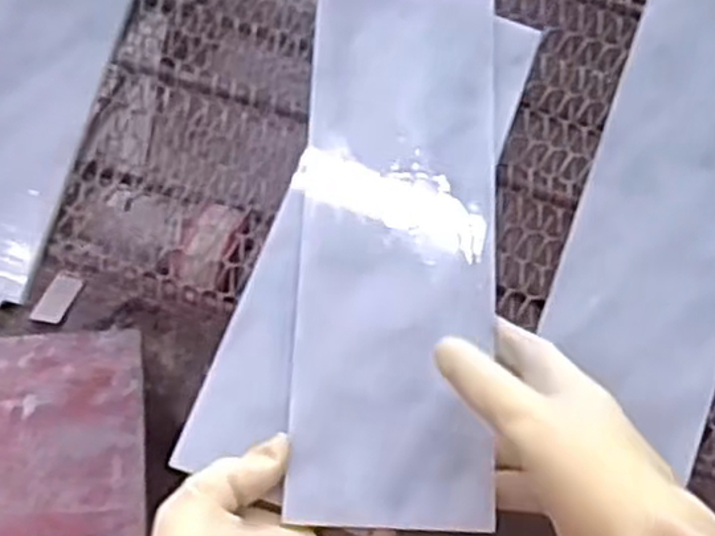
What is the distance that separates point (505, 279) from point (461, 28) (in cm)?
15.3

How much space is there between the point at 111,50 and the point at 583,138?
11.76 inches

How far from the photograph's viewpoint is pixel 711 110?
55.6cm

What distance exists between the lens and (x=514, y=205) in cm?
56.7

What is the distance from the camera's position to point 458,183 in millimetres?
526

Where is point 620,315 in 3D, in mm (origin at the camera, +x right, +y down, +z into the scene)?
(154, 28, 537)

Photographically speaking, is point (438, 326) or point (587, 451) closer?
point (587, 451)

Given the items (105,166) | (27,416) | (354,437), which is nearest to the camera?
(354,437)

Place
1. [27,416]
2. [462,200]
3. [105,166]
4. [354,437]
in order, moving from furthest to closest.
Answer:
[27,416], [105,166], [462,200], [354,437]

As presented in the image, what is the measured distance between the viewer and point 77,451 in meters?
1.145

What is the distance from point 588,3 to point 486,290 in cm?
21.9

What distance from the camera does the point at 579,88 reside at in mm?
587

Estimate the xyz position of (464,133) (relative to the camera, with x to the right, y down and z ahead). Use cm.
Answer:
(6.2, -7.8, 53.9)

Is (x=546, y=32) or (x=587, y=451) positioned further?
(x=546, y=32)

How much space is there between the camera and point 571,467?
0.394 metres

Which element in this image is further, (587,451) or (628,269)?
(628,269)

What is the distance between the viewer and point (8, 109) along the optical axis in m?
0.580

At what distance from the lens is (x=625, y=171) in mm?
554

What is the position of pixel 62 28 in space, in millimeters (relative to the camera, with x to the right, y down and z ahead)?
(-181, -148, 586)

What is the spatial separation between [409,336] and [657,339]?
0.151 meters

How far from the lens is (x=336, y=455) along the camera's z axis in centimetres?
46.8

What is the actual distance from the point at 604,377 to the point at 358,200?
173 mm

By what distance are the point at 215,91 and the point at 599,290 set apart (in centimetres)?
26.5
